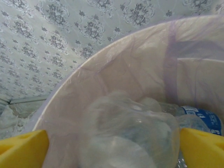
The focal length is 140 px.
**What's the depth of the spot at pixel 90,72 in this frame?**
Close to 16.6 centimetres.

**What depth does the camera see the spot at pixel 14,97 at?**
Approximately 74.0 centimetres.

**I'm trying to figure out if the spot at pixel 42,57 or the pale pink bin at 133,70 is closer to the camera. Which?**
The pale pink bin at 133,70 is nearer the lens.

**I'd like the distance from the camera to the spot at pixel 175,54.**
It's 16.6 centimetres away.

**Estimate the distance that separates the pale pink bin at 133,70 and the spot at pixel 42,57.**
36.2 centimetres

